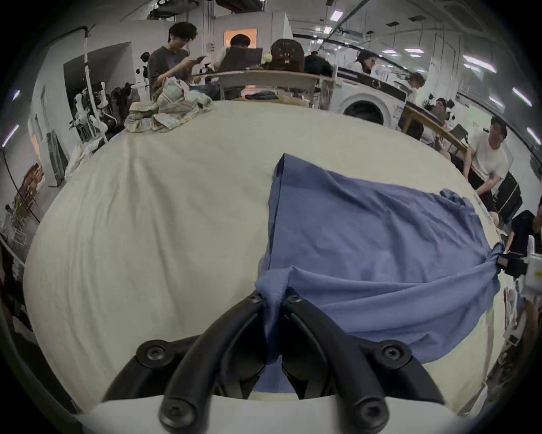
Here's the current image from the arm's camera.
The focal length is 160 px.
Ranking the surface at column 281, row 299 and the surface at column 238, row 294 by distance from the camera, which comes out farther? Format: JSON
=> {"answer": "surface at column 238, row 294"}
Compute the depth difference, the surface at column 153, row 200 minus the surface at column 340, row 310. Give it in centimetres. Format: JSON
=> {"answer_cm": 8.0}
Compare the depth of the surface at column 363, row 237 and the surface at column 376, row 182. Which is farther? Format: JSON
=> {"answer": "surface at column 376, row 182"}
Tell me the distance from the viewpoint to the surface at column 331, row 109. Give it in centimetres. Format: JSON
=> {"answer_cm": 93.6}
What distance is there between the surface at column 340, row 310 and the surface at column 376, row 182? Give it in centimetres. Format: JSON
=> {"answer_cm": 23.2}
